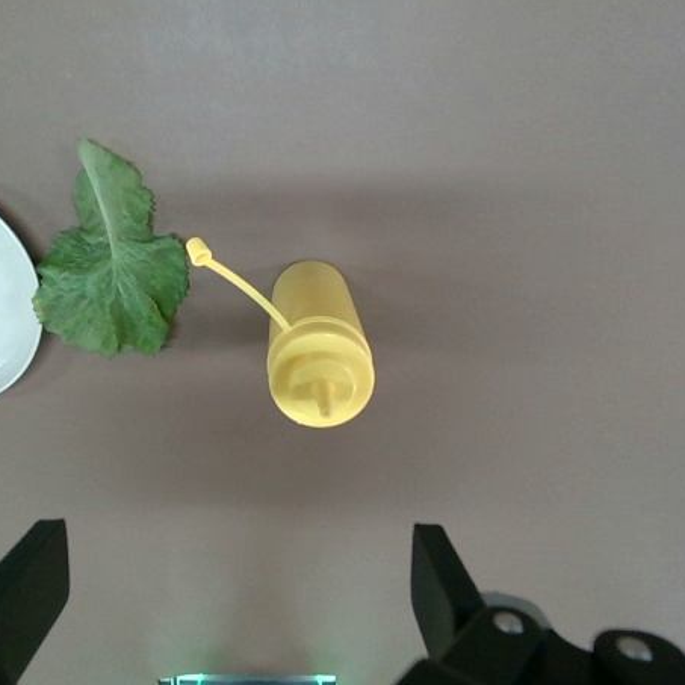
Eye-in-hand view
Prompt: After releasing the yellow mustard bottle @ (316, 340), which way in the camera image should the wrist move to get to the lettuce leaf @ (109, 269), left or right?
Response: Left

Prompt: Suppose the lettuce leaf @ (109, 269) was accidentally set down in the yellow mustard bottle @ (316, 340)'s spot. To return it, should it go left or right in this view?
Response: Left

